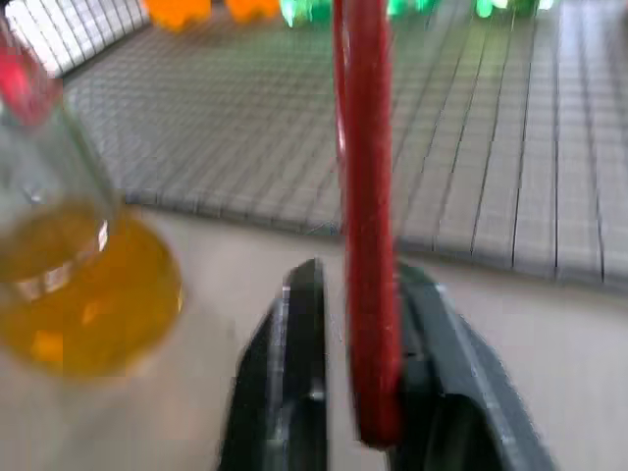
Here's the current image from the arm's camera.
Query: How far back from the lens is point (107, 420)?
[1] 24.9 cm [2] 12.7 cm [3] 48.9 cm
Result: [2] 12.7 cm
Query: i need the depth for point (370, 386)
[1] 12.6 cm [2] 6.0 cm [3] 26.3 cm [4] 55.2 cm
Result: [2] 6.0 cm
Query: Tell me if point (599, 407) is nearer to the camera than 6.2 cm.
[1] Yes [2] No
Result: [2] No
Query: Is point (447, 205) nearer than 8 cm to the camera or not?
[1] No [2] Yes
Result: [1] No
